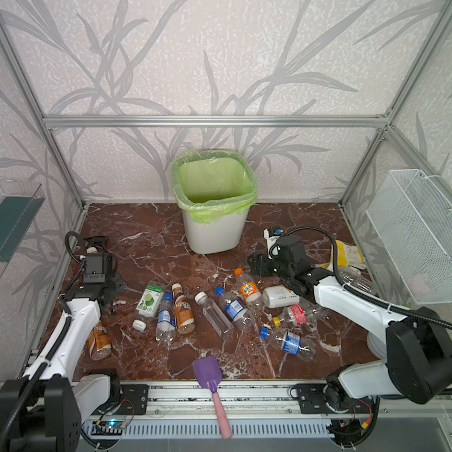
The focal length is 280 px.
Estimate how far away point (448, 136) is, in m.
0.769
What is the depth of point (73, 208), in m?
1.247
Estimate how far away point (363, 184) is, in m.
1.162
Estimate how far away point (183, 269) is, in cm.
101.9
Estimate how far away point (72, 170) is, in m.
1.139
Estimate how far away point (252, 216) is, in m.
1.203
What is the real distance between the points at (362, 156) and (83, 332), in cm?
114.8
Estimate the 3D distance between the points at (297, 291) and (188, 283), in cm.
43.0
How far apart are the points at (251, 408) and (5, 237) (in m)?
0.756
